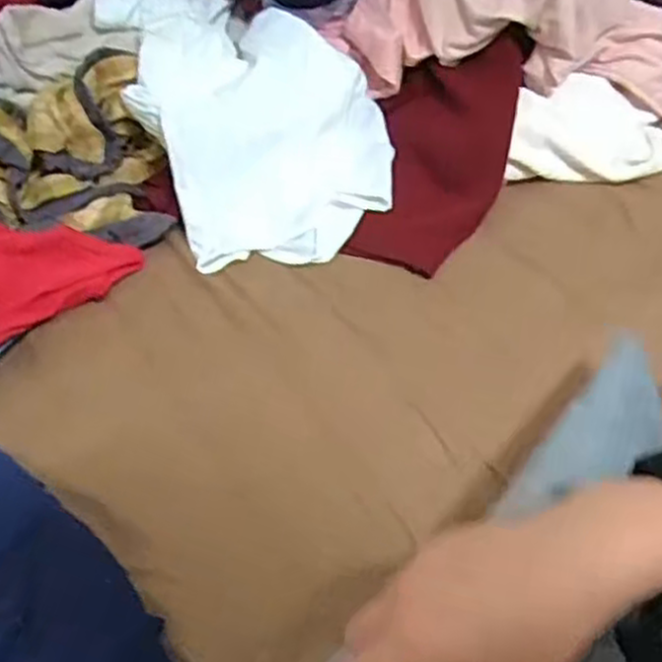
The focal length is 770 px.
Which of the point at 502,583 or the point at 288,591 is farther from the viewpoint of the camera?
the point at 288,591

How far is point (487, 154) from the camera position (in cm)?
69.7

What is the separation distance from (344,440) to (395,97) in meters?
0.378

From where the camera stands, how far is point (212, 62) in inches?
28.39

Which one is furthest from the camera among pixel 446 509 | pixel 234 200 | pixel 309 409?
pixel 234 200

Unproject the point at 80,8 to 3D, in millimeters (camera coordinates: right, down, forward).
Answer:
(-241, -311, 748)

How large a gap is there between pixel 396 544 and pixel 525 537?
0.156 metres

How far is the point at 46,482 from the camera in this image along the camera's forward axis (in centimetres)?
52.7

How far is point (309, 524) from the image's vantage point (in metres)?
0.494

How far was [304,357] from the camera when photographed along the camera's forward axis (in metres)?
0.590

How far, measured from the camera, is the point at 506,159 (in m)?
0.693

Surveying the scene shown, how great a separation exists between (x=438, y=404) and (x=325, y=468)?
9.5cm

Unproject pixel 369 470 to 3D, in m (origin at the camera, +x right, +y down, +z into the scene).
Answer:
(0.026, 0.093, 0.515)

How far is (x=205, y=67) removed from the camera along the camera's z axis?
2.331ft

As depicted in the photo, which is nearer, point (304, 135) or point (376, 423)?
point (376, 423)

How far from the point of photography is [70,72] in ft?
2.383

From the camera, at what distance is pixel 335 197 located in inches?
26.95

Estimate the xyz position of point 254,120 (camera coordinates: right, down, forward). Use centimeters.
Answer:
(-6.8, -18.5, 68.2)

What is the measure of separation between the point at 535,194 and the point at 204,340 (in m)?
0.321

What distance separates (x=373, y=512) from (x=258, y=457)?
9.2 cm

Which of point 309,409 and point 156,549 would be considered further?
point 309,409

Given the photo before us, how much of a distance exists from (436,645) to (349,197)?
442mm

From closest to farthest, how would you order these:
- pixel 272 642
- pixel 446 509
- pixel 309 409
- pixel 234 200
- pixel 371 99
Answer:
1. pixel 272 642
2. pixel 446 509
3. pixel 309 409
4. pixel 234 200
5. pixel 371 99
